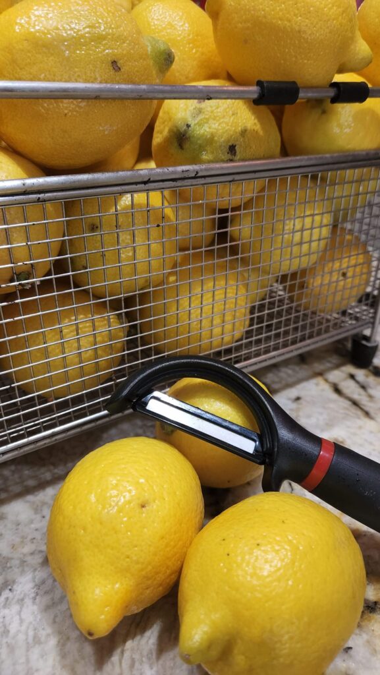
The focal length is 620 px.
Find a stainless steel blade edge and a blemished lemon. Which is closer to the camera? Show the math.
Stainless steel blade edge: pixel (201, 425), depth ≈ 26.4 cm
Blemished lemon: pixel (123, 529), depth ≈ 23.1 cm
Compare the depths: 23.1 < 26.4
Closer: blemished lemon
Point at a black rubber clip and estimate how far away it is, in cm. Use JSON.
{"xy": [276, 92], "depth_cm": 28.4}
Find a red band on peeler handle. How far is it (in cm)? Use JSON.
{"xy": [320, 466], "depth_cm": 26.1}
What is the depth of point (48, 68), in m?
0.25
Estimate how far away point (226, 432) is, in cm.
26.2
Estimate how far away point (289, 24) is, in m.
0.28
